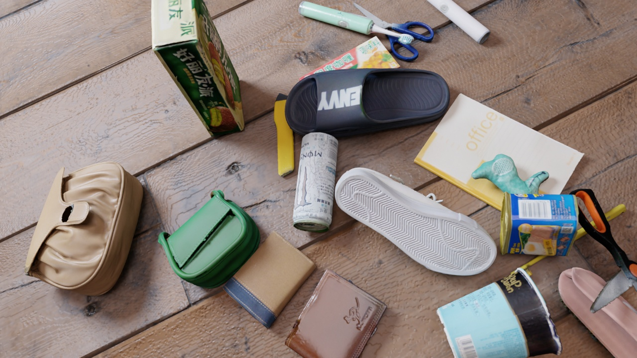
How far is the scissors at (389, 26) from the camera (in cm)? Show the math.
Edge pixels: (356, 7), (433, 30)
Real size across the line of sight: about 14.3 cm
Size in pixels = sqrt((433 - 356)^2 + (30 - 7)^2) = 80 px
Focal length: about 460 px
Distance = focal length * real size / size in pixels = 460 * 14.3 / 80 = 82.2 cm
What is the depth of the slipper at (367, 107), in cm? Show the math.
Edge pixels: (285, 106), (449, 97)
Real size across the line of sight: about 25.6 cm
Size in pixels = sqrt((449 - 285)^2 + (106 - 97)^2) = 164 px
Distance = focal length * real size / size in pixels = 460 * 25.6 / 164 = 71.8 cm
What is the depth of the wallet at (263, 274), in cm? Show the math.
Edge pixels: (295, 247), (245, 310)
Real size across the line of sight: about 11.7 cm
Size in pixels = sqrt((295 - 245)^2 + (310 - 247)^2) = 80 px
Distance = focal length * real size / size in pixels = 460 * 11.7 / 80 = 67.3 cm
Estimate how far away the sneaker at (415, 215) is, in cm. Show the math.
Edge pixels: (335, 184), (493, 263)
Real size across the line of sight: about 25.3 cm
Size in pixels = sqrt((493 - 335)^2 + (263 - 184)^2) = 177 px
Distance = focal length * real size / size in pixels = 460 * 25.3 / 177 = 65.8 cm
